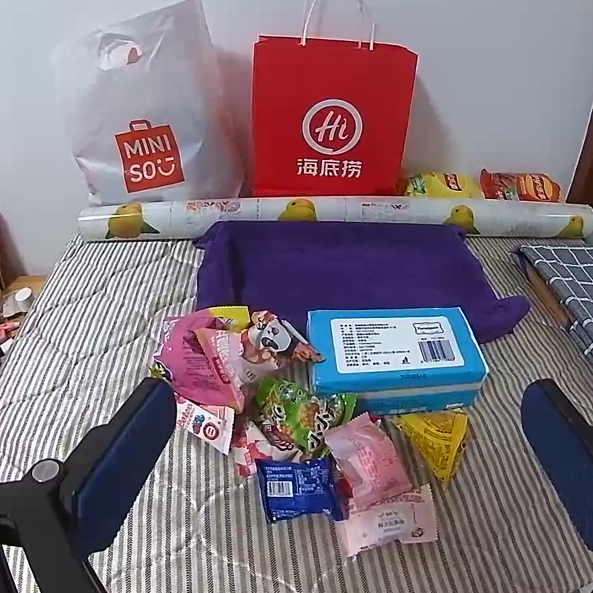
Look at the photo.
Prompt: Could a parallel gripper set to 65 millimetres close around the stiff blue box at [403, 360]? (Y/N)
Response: N

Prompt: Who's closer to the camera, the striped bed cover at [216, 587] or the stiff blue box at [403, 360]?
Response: the striped bed cover

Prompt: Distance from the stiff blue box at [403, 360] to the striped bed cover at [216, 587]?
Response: 24.4 centimetres

